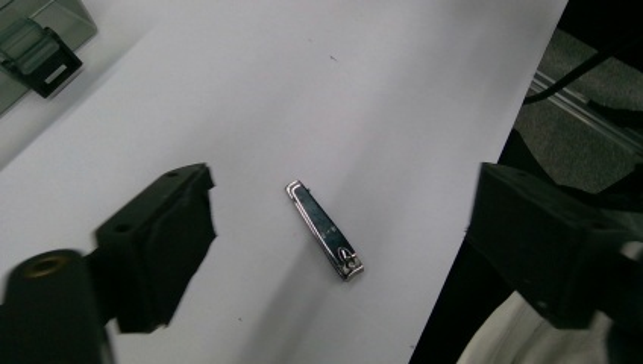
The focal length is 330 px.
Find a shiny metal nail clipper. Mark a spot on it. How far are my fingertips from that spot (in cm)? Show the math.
Where the fingertips would meet: pixel (351, 188), depth ≈ 11.2 cm
Shiny metal nail clipper: pixel (338, 249), depth ≈ 16.5 cm
Forward = object depth - fingertip depth = 16.5 - 11.2 = 5.3 cm
Right of the fingertips ≈ -0.1 cm
Down from the fingertips ≈ 3.2 cm
Total distance = sqrt(forward^2 + right^2 + down^2) = sqrt(5.3^2 + (-0.1)^2 + 3.2^2) = 6.2 cm
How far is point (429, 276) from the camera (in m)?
0.176
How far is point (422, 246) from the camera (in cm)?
18.1
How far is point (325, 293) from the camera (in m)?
0.165
